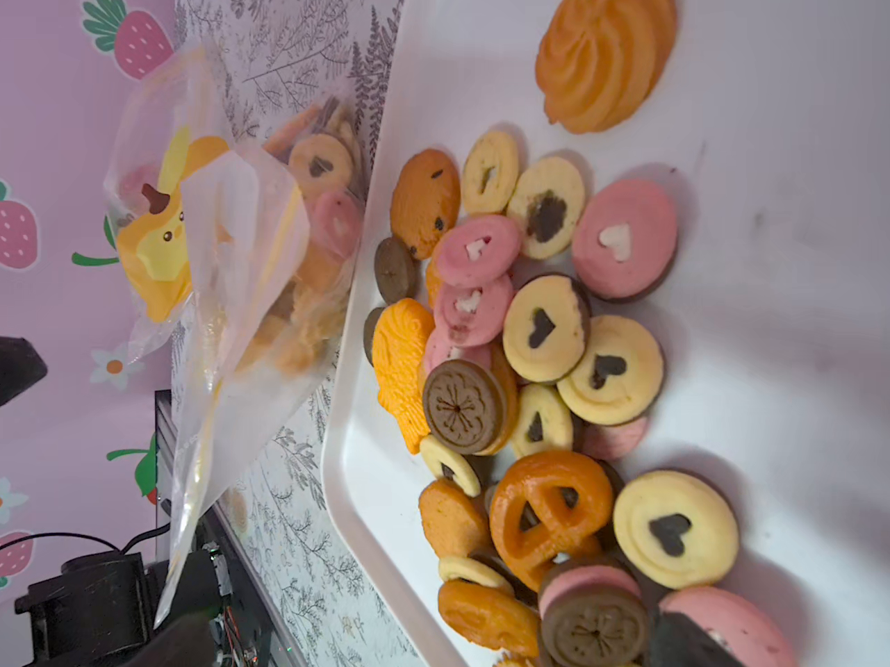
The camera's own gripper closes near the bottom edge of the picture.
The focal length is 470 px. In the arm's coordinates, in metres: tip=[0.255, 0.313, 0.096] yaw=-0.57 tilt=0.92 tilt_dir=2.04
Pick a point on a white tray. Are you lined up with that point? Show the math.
White tray: pixel (874, 315)
Where the gripper would land if lowered straight down: (596, 559)
Error right in the image: about 0.055 m
Error up in the image: about 0.064 m
Image right, in the arm's axes = (cos(yaw), sin(yaw)) = (cos(-0.57), sin(-0.57)) = (0.842, -0.540)
Image up, in the arm's axes = (-sin(yaw), cos(yaw)) = (0.540, 0.842)
Move = error right * image right + error up * image up = 0.055 * (0.842, -0.540) + 0.064 * (0.540, 0.842) = (0.081, 0.024) m
Target = tip + move = (0.255, 0.313) + (0.081, 0.024) = (0.336, 0.337) m
Distance to move = sqrt(0.081^2 + 0.024^2) = 0.084 m
Lined up (within 0.02 m)? 0.084 >= 0.02, so no
